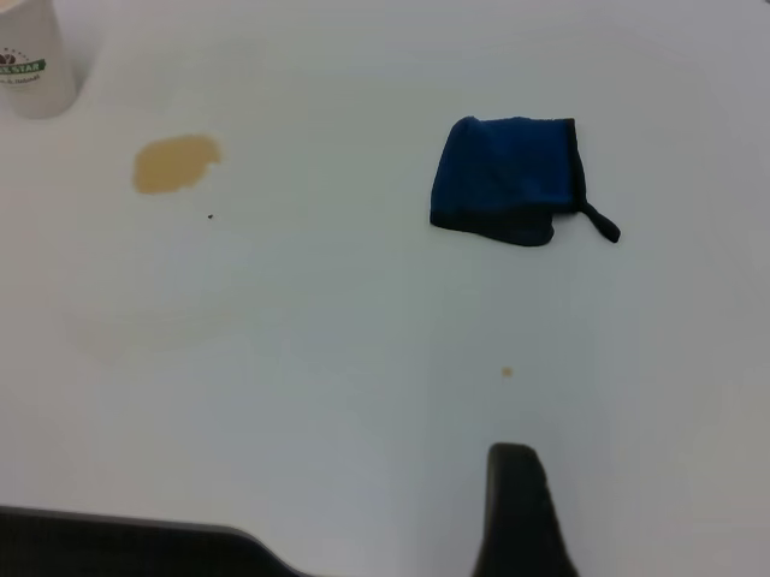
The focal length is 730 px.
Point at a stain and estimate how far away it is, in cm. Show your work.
Location: (177, 162)
Edges: (133, 171), (221, 155)
Size in the image = sqrt((221 - 133)^2 + (171 - 155)^2) = 89 px
Real size: about 7.3 cm
Depth = focal length * real size / size in the image = 730 * 7.3 / 89 = 59.9 cm
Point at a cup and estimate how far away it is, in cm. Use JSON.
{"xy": [30, 66], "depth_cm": 60.2}
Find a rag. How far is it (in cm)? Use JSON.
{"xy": [504, 179], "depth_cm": 59.9}
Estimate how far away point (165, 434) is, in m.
0.49
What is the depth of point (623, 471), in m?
0.48
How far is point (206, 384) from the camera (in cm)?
51.0
